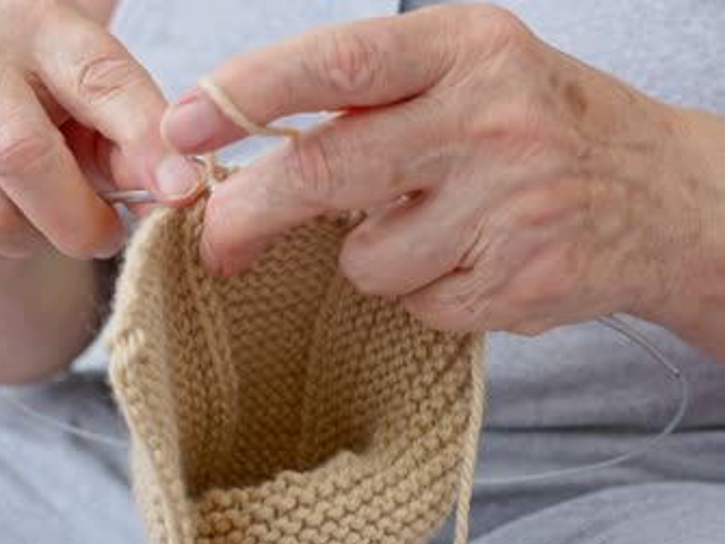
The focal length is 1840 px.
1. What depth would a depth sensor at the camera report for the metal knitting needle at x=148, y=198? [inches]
21.5 inches
